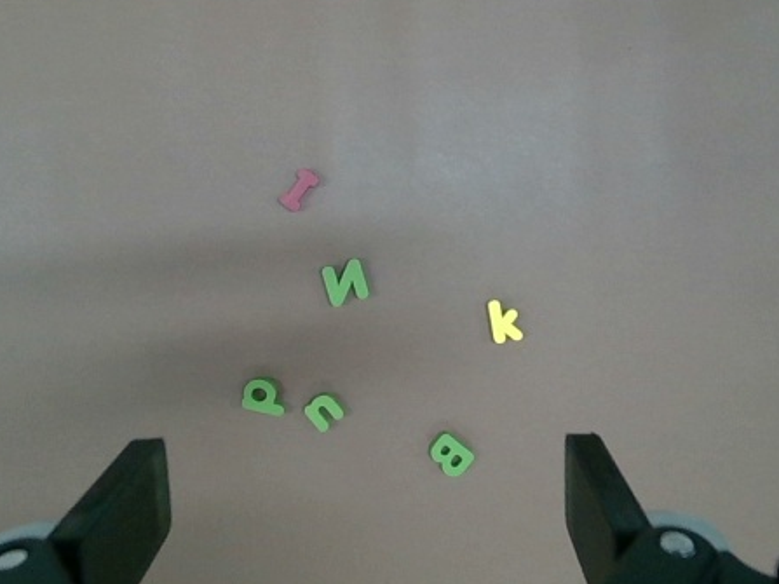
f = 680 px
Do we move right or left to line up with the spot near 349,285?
Left.
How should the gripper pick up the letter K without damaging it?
Grasp it gently by its edges.
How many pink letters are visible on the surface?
There is one pink letter on the surface.
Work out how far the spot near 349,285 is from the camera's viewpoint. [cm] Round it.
51 centimeters.
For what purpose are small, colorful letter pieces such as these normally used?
Teaching spelling and the alphabet.
